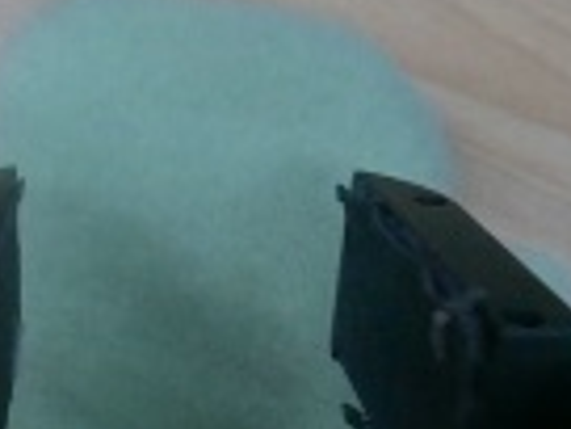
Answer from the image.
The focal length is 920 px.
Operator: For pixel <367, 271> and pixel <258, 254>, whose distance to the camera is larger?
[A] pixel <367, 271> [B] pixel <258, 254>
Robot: B
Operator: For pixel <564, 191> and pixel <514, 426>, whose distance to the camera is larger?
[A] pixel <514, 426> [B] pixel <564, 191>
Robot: B
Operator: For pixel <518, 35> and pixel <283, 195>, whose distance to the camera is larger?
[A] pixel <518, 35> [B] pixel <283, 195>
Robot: A
